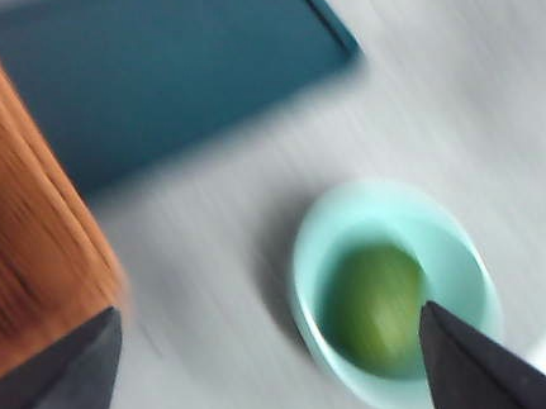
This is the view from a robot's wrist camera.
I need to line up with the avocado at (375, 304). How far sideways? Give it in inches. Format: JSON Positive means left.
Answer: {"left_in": -2.2}
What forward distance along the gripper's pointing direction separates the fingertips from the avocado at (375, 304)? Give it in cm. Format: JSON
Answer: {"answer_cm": 16.7}
